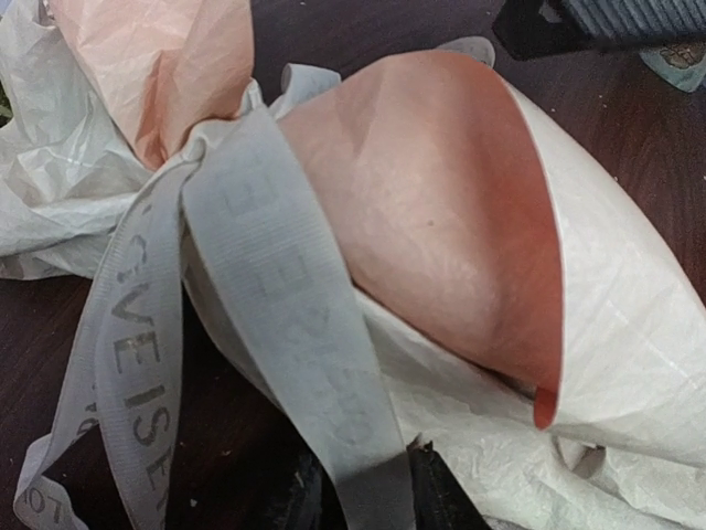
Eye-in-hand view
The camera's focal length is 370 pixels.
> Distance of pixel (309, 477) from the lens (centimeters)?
It's 7.5 centimeters away.
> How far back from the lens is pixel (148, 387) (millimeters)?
Around 64 millimeters.
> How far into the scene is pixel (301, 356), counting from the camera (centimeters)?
About 6.9 centimeters from the camera.
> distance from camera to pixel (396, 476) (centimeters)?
Roughly 8.1 centimeters.
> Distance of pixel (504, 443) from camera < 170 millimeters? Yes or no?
yes
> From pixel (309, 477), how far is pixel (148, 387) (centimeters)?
4.0 centimeters
